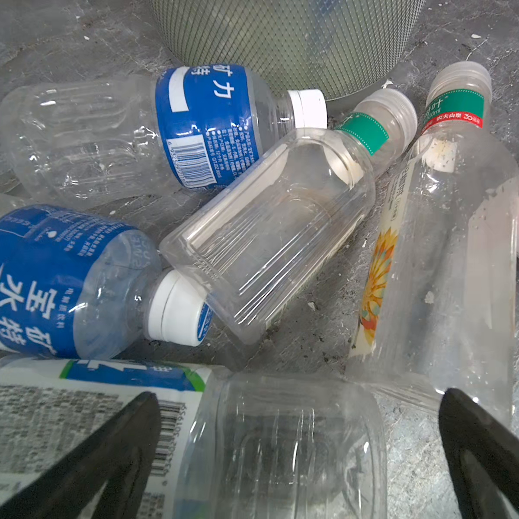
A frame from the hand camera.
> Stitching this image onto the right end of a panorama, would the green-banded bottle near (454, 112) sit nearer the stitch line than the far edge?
no
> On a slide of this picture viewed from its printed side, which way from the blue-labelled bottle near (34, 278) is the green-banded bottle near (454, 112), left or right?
right
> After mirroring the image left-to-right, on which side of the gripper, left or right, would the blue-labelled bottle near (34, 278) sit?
right
